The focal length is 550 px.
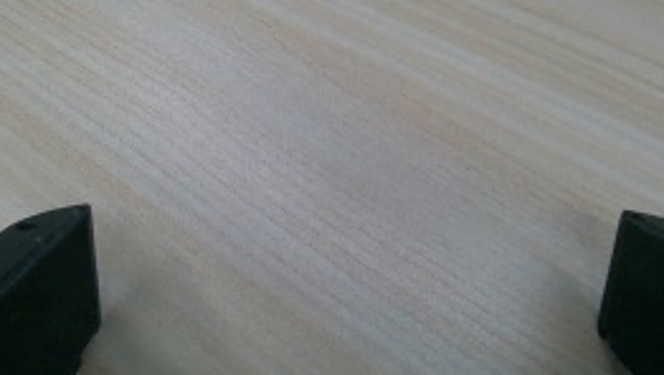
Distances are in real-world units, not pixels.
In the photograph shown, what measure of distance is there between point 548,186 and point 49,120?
0.107m

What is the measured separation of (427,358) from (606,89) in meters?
0.075

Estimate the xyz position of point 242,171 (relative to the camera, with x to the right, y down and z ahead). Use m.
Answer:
(-0.019, -0.003, 0.113)

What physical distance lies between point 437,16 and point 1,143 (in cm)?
10.3

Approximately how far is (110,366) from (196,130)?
50 mm

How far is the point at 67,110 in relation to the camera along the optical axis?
117 millimetres

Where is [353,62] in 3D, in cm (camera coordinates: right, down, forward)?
(0.5, -2.9, 12.7)

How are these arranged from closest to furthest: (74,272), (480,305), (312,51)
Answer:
1. (74,272)
2. (480,305)
3. (312,51)

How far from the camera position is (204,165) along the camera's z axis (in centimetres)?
11.3

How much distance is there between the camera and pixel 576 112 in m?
0.124

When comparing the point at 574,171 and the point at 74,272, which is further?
the point at 574,171

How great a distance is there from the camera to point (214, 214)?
0.109 meters

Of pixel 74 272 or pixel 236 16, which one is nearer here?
pixel 74 272

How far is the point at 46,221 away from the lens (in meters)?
0.073

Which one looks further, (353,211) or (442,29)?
(442,29)

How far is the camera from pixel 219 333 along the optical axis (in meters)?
0.099

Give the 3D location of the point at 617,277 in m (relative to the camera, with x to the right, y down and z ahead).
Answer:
(0.043, 0.013, 0.085)

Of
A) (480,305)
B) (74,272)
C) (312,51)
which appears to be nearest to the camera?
(74,272)

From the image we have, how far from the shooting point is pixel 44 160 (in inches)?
4.38

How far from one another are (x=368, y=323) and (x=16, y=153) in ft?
0.265

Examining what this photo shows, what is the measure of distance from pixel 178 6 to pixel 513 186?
0.088 m

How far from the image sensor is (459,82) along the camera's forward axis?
12.7 centimetres

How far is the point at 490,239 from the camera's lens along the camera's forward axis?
110 millimetres
